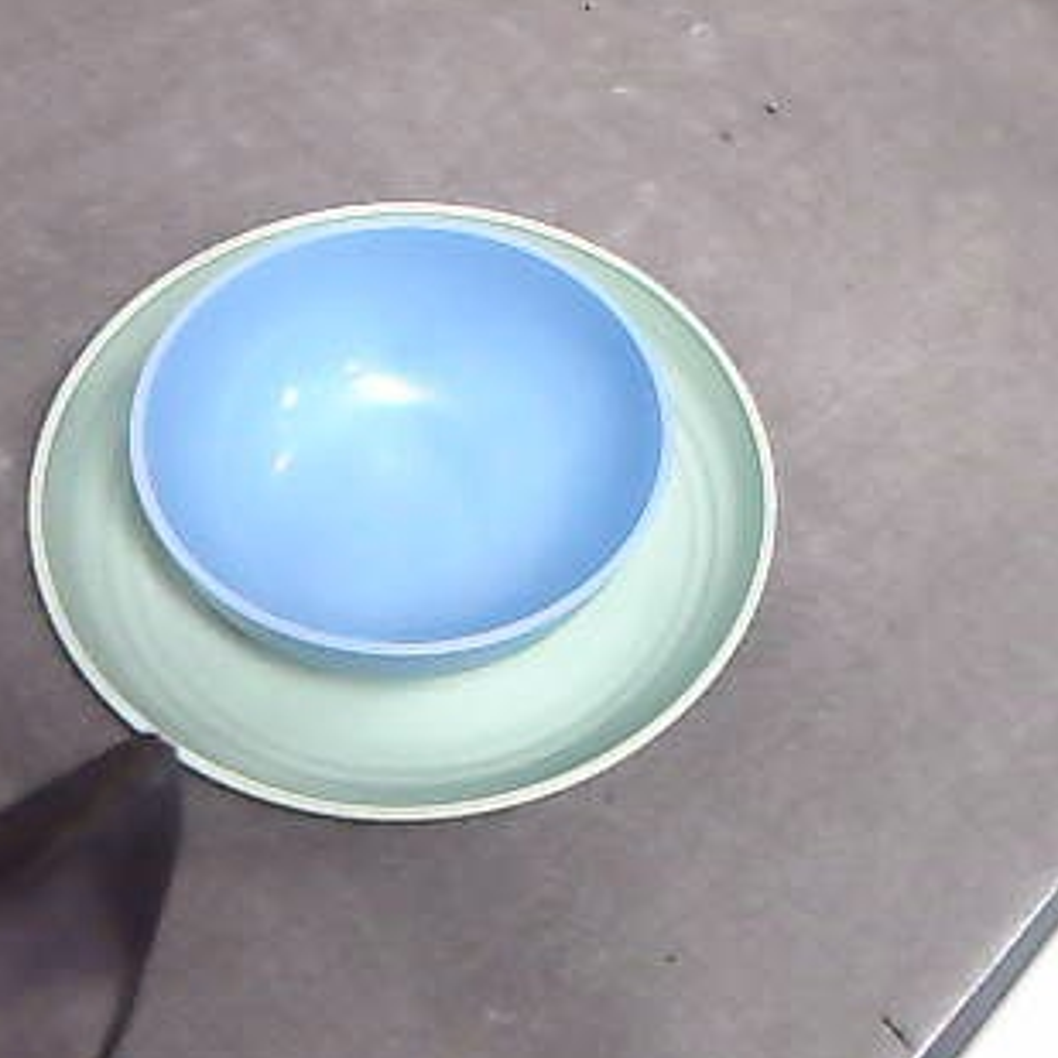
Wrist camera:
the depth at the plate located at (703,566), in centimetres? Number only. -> 44.8
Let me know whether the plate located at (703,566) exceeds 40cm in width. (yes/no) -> No
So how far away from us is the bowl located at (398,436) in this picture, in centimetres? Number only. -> 46.7
